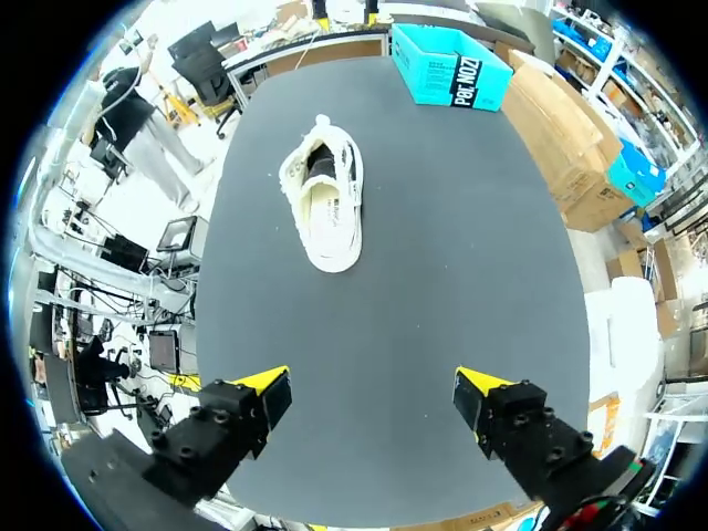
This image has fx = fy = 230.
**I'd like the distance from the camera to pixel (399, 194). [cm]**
35.1

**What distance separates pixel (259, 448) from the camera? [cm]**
6.0

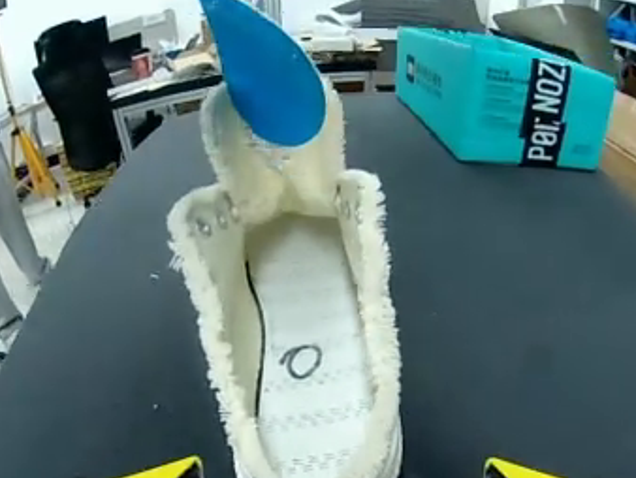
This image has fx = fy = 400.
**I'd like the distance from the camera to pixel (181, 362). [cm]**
22.9

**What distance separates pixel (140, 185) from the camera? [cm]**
45.6

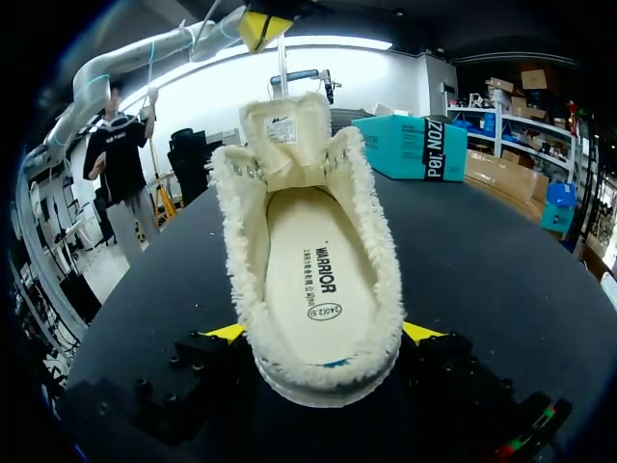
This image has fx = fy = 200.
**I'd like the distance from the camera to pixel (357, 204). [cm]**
9.9

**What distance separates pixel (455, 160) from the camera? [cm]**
38.9

